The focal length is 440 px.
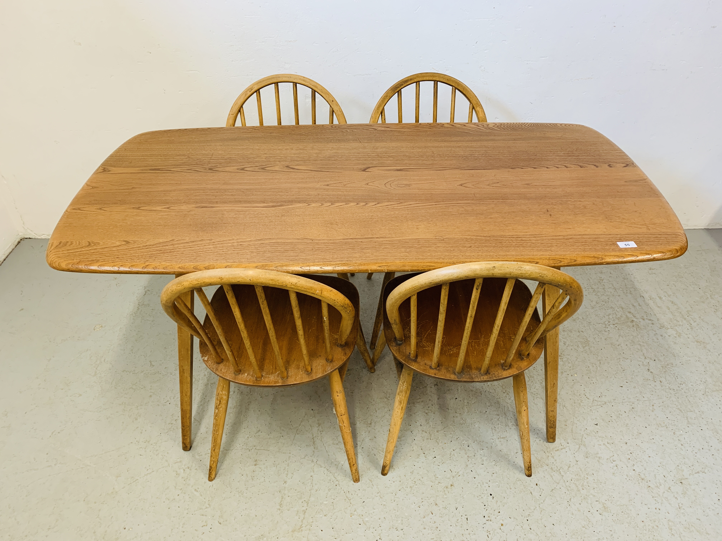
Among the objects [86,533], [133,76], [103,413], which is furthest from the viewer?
[133,76]

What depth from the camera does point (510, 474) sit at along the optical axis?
137cm

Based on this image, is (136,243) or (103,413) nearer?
(136,243)

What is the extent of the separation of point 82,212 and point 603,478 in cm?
170

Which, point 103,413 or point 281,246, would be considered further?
point 103,413

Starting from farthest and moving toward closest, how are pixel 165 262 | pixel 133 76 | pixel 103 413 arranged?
1. pixel 133 76
2. pixel 103 413
3. pixel 165 262

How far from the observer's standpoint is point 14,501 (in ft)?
4.36

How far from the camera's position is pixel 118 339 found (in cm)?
180

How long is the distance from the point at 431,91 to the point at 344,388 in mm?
1305

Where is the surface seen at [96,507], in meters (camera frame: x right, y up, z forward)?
(-0.78, -0.70, 1.32)

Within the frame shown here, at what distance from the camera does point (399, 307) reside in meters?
1.32

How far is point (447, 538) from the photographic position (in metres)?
1.24

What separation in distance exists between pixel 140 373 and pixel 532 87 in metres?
1.97

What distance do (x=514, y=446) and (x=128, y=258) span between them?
127 cm

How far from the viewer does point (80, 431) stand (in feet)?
4.90

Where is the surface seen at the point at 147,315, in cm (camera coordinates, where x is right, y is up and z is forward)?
(-91, -19, 190)

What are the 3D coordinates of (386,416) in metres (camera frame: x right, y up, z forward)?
(0.09, -0.50, 1.53)

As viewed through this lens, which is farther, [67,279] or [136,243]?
[67,279]

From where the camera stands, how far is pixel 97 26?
175 cm

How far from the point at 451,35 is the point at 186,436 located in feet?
5.80

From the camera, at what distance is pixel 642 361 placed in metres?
1.68

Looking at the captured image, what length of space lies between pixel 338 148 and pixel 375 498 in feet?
3.58

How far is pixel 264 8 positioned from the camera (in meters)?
1.71
